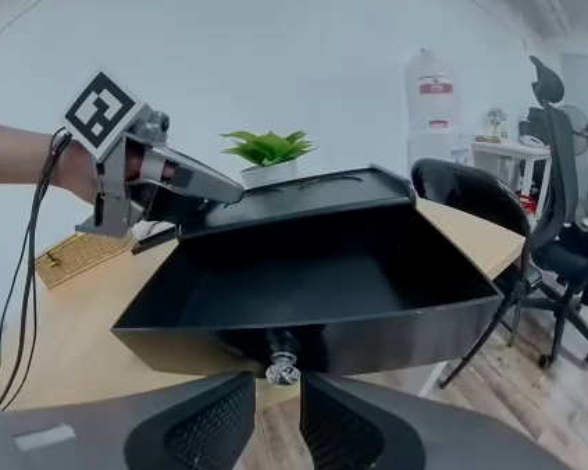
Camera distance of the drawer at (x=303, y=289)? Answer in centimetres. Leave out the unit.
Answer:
18.5
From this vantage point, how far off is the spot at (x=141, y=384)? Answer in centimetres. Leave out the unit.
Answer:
11.8
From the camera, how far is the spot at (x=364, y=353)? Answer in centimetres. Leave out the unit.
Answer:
11.1
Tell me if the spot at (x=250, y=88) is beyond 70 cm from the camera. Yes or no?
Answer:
yes
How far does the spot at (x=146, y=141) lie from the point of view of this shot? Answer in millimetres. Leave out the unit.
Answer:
169
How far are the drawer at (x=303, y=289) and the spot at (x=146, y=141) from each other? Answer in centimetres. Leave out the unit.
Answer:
20.5
